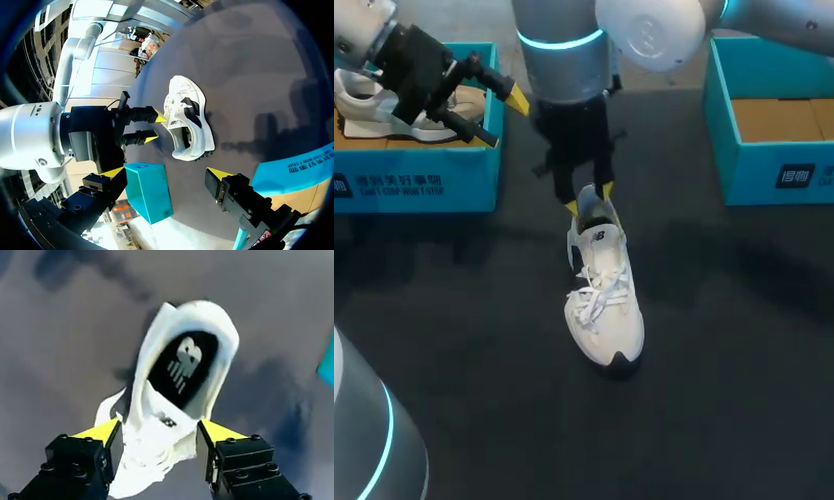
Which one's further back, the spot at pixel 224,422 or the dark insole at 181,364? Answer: the spot at pixel 224,422
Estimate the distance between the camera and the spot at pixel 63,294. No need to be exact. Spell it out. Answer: twenty-three centimetres
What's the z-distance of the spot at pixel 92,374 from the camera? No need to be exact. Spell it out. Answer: twenty-six centimetres
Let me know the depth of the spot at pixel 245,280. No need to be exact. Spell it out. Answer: twenty-five centimetres
